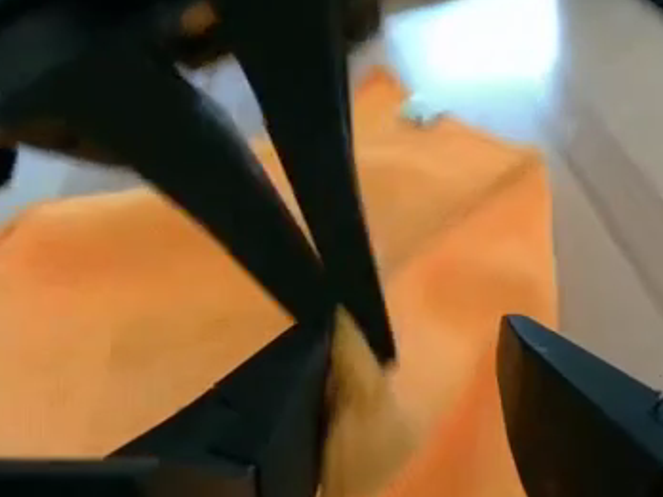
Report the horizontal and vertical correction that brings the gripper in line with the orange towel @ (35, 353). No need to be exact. 13 cm left / 6 cm down
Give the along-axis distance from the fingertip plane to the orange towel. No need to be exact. 11 cm
